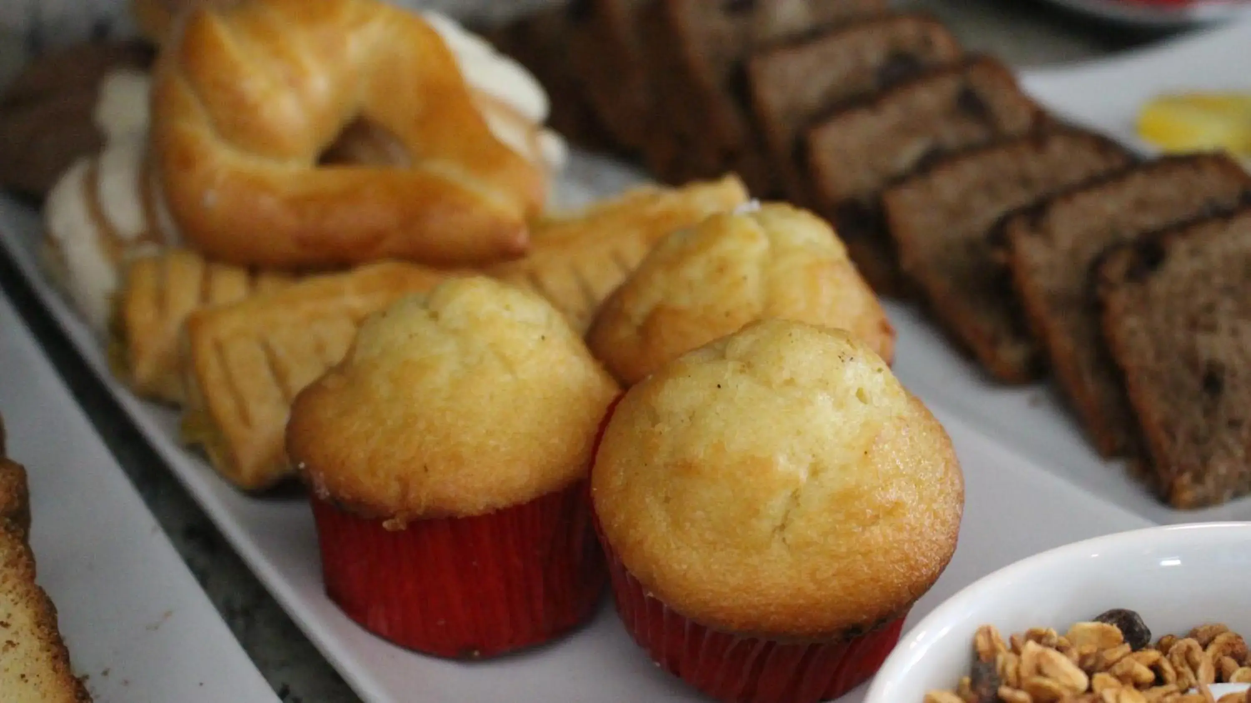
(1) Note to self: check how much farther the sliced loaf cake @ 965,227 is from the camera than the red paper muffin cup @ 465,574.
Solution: 145 mm
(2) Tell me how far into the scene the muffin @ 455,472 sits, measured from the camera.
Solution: 337 mm
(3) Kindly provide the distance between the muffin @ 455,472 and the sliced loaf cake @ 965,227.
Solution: 208 mm
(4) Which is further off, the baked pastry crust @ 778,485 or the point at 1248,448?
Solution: The point at 1248,448
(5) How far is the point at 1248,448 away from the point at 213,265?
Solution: 249 mm
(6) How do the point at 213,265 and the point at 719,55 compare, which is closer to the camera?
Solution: The point at 213,265
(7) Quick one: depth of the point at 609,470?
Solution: 329 mm
